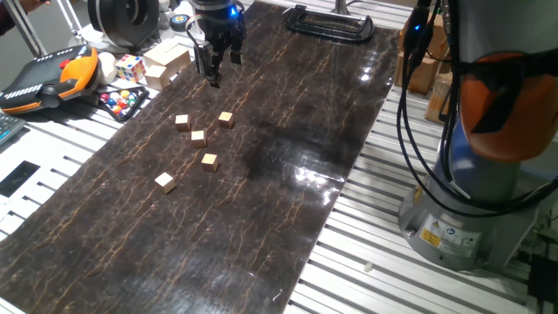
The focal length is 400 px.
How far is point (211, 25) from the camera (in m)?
0.716
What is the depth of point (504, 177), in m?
0.520
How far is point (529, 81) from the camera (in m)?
0.451
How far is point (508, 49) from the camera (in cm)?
45.0
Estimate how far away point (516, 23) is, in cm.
43.7
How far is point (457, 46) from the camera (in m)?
0.496
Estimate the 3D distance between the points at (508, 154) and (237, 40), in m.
0.532
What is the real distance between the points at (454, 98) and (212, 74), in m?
0.449
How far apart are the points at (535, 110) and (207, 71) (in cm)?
52.8
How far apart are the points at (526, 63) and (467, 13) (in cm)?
8.6
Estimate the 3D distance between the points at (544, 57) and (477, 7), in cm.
9.1
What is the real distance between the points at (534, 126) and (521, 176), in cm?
7.6
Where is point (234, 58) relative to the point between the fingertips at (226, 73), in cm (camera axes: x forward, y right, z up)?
2.0, 1.4, 3.6
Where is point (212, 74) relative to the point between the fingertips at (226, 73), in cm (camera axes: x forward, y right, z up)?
-6.0, -1.9, -1.4
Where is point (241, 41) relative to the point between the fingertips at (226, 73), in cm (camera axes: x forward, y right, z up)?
-1.2, 3.2, 6.4
